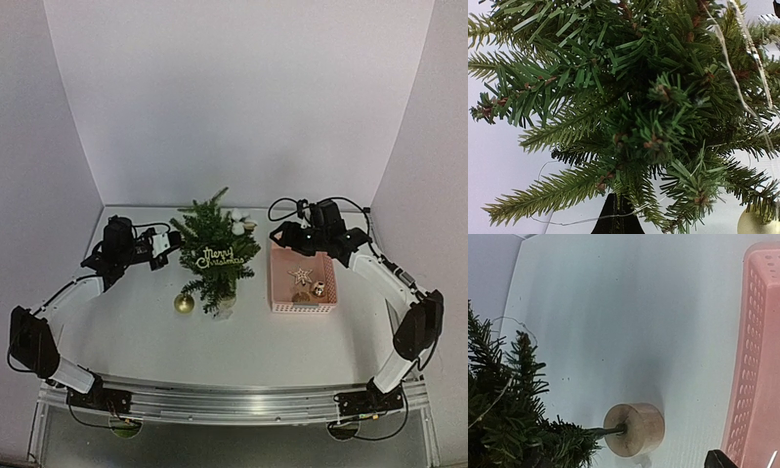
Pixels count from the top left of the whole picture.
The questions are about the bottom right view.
The front-to-back separation from the point at [755, 263] back to the point at [617, 267] is 21 centimeters.
Measured from the camera, the farther of the point at [595, 281] and the pink basket seen at [745, 356] is the point at [595, 281].
The camera is separated from the point at [536, 281] by 63 centimeters.
The pink basket seen at [745, 356] lies at a distance from the point at [625, 246] of about 31 centimeters.
From the lens, the point at [749, 416] is about 28 centimeters away.
The point at [587, 364] has a depth from the camera of 47 centimeters.
